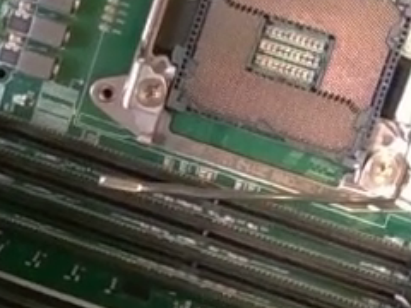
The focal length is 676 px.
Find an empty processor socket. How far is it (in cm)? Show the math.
Location: (285, 49)
Endpoints: (191, 23), (389, 83)
Size in the image = √((389 - 191)² + (83 - 23)²) = 207 px
Actual size ≈ 5.9 cm
Distance from the camera = focal length × actual size / size in the image = 676 × 5.9 / 207 = 19.3 cm
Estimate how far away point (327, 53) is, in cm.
19.5
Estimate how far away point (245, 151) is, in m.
0.200
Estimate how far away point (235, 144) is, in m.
0.200
